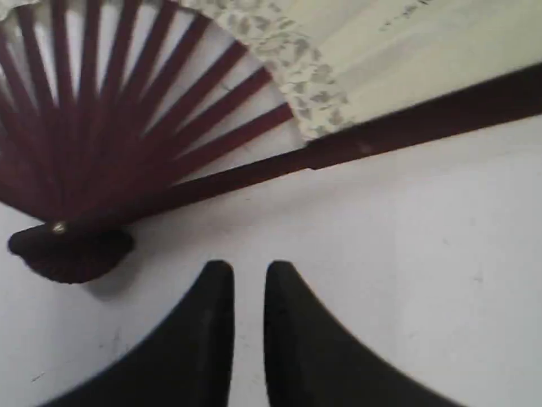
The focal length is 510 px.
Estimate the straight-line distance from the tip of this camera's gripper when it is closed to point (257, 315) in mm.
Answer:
122

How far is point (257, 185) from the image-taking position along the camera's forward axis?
24.0cm

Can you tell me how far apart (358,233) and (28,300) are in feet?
0.54

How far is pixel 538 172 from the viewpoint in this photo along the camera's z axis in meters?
0.23

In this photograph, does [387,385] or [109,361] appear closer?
[387,385]

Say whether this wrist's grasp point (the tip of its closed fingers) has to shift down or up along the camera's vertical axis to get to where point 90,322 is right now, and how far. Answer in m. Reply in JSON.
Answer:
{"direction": "down", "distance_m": 0.034}

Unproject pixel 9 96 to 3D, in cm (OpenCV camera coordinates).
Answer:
(-13.0, -5.3, 25.0)

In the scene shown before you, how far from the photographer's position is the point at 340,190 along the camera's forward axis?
236mm

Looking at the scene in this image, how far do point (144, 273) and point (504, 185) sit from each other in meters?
0.17

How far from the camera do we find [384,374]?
2.85 inches

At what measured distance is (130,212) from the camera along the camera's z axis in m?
0.22

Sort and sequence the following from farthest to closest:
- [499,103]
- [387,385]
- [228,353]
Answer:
1. [499,103]
2. [228,353]
3. [387,385]

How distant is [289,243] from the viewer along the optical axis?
0.24 m

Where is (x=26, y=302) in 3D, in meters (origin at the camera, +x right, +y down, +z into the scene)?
(-0.121, 0.049, 0.253)

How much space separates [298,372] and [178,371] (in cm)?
1.6

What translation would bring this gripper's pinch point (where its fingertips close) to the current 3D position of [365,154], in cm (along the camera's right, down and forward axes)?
(4.6, -4.4, 10.0)

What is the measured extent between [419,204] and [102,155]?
0.480 ft

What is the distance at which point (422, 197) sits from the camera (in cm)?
23.2

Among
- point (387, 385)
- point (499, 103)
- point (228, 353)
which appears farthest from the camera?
point (499, 103)

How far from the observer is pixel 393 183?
234mm

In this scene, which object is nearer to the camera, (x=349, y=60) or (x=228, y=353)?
(x=228, y=353)

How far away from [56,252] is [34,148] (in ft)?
0.18

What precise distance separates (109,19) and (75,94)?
4.0 cm

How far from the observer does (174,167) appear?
0.23m

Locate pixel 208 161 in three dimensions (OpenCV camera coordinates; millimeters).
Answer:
(-29, -19, 234)

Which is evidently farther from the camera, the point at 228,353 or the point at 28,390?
the point at 28,390

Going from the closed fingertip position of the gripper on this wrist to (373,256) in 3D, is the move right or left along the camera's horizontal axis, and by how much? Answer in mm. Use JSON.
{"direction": "right", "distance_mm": 51}
